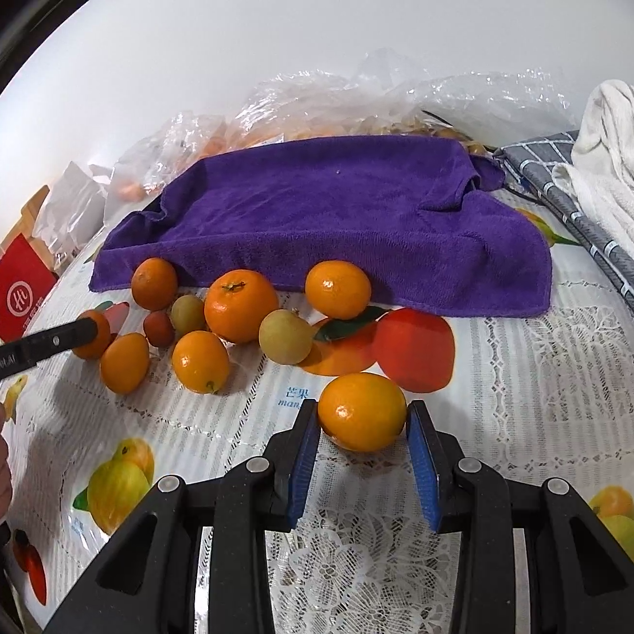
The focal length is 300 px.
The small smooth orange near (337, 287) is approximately 0.04 m in width.
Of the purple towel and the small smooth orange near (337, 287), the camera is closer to the small smooth orange.
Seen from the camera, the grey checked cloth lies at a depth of 0.23 m.
